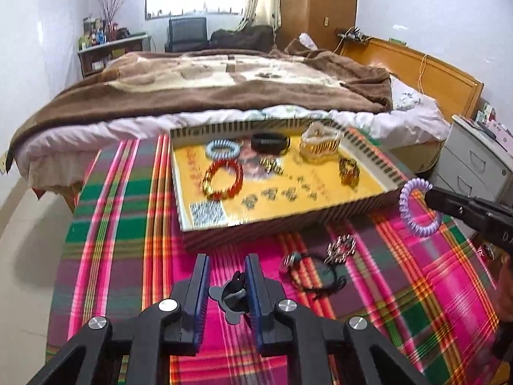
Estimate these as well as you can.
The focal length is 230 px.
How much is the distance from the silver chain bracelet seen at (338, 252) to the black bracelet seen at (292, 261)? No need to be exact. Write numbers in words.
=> six centimetres
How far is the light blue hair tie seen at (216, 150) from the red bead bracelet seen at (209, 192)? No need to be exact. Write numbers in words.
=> twelve centimetres
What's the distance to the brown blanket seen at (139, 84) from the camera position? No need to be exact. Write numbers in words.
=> seventy-seven centimetres
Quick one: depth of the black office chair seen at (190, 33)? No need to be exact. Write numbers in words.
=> two hundred six centimetres
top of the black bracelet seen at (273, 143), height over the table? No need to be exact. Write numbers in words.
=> two centimetres
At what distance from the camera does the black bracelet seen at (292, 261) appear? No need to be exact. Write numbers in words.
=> twenty-one centimetres
